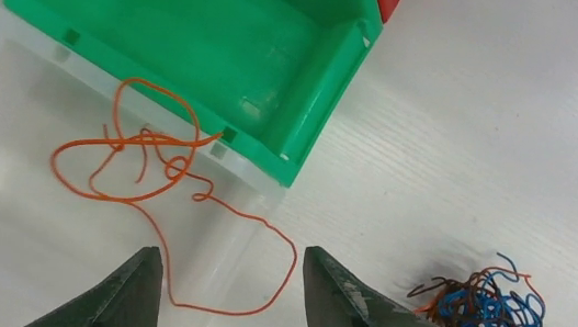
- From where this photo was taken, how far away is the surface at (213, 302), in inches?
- About 12.5 in.
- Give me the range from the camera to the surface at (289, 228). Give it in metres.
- About 0.332 m.
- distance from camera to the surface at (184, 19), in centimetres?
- About 30.5 cm.
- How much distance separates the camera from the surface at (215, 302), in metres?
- About 0.319 m.
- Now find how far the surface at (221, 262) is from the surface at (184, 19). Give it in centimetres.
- About 16.2 cm.
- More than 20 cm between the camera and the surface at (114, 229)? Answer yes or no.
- Yes.
